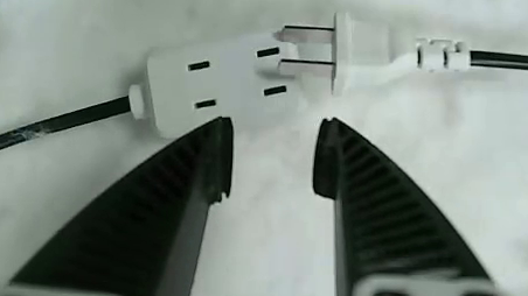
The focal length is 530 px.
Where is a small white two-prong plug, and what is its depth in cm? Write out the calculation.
Location: (372, 55)
Edge pixels: (366, 23), (378, 86)
Apparent span = √((378 − 366)² + (86 − 23)²) = 64 px
True span ≈ 2.1 cm
Depth = focal length × true span ÷ apparent span = 530 × 2.1 ÷ 64 = 17.4 cm
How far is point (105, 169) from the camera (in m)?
0.18
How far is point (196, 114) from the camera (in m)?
0.18
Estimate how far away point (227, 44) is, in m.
0.18
